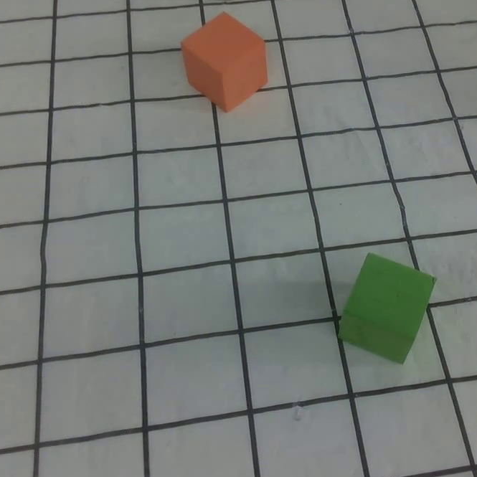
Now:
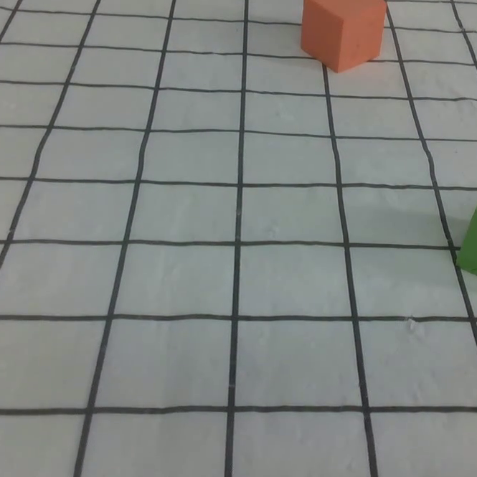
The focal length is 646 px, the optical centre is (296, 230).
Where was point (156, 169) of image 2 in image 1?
[58, 269]
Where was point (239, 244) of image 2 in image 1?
[143, 346]
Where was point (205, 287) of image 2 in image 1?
[117, 401]
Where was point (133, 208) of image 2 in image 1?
[42, 319]
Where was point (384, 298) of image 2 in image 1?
[276, 385]
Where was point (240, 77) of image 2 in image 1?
[130, 134]
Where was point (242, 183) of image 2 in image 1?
[141, 273]
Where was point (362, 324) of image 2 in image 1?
[256, 417]
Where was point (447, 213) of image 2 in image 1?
[332, 278]
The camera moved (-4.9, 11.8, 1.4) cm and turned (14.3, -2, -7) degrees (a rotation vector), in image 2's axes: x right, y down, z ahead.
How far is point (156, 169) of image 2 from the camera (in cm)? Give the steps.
Same point in image 1: (58, 269)
Lens distortion: small
With the camera's turn undone = (58, 269) rotated by (-14.3, 2, 7) degrees = (61, 405)
Shift in y = 405 - 169 = 236 px
Pixels from centre = 405 - 230 = 175 px
Depth = (focal length * move down - pixels from centre * move ahead) / shift = (646 * 11.8 - 175 * 1.4) / 236 = (7622.8 - 245) / 236 = 7377.8 / 236 = 31.3 cm
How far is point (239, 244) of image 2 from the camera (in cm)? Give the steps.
Same point in image 1: (143, 346)
Lens distortion: small
With the camera's turn undone = (143, 346) rotated by (-14.3, 2, 7) degrees = (132, 502)
Shift in y = 502 - 244 = 258 px
Pixels from centre = 502 - 230 = 272 px
Depth = (focal length * move down - pixels from centre * move ahead) / shift = (646 * 11.8 - 272 * 1.4) / 258 = (7622.8 - 380.8) / 258 = 7242 / 258 = 28.1 cm
